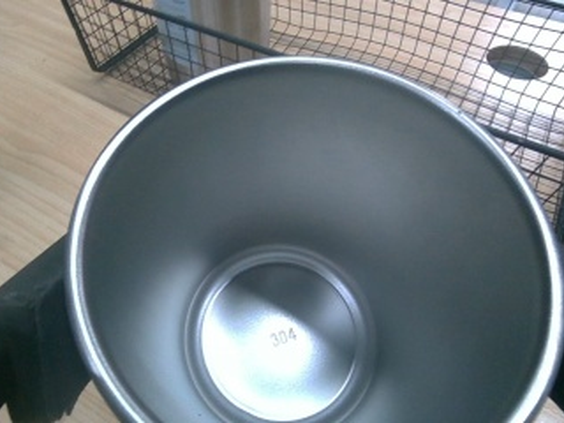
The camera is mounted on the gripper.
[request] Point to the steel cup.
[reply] [314, 265]
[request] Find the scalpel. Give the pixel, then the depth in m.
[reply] Can't see any scalpel
